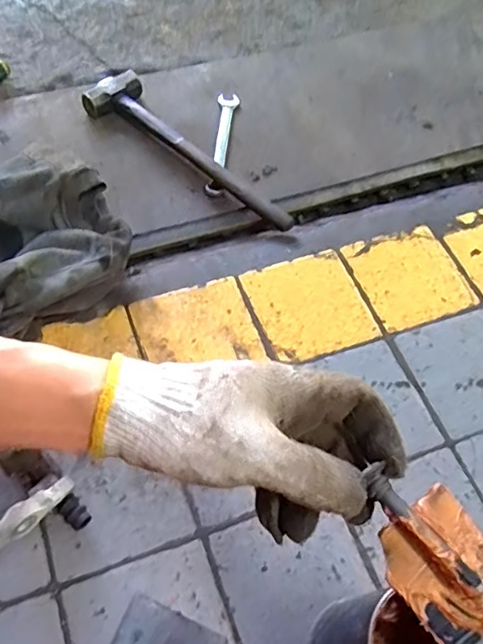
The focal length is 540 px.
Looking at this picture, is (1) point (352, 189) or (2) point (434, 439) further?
(1) point (352, 189)

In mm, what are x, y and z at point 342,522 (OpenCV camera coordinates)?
(111, 222, 601)

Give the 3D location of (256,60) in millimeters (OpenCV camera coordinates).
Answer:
(28, -504, 1056)

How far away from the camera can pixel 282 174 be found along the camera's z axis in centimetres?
89.3

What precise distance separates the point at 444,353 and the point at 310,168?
1.230 feet

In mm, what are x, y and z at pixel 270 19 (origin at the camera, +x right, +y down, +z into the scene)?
(57, -611, 1114)

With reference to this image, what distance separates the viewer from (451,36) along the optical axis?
113.9cm

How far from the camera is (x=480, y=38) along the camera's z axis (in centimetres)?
114.0

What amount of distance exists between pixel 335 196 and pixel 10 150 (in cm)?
53.7

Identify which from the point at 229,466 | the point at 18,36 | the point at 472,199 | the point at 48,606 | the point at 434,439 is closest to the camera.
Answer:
the point at 229,466

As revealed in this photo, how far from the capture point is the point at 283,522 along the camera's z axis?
0.314 meters

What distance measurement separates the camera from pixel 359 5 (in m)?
1.175

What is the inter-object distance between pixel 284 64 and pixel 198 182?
365 millimetres

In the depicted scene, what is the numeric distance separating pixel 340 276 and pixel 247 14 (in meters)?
0.680

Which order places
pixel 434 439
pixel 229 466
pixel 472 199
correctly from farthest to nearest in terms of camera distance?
pixel 472 199, pixel 434 439, pixel 229 466

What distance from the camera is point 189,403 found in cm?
27.7

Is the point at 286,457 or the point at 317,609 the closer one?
the point at 286,457

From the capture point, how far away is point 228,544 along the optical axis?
57.0 centimetres

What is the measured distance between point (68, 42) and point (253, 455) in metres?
1.013

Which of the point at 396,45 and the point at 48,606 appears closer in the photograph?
the point at 48,606

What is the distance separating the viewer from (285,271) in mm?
756

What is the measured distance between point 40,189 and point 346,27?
0.761 m

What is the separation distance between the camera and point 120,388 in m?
0.281
